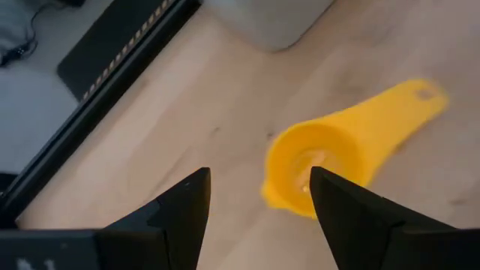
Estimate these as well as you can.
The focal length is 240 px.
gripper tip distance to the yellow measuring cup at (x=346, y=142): 77 millimeters.
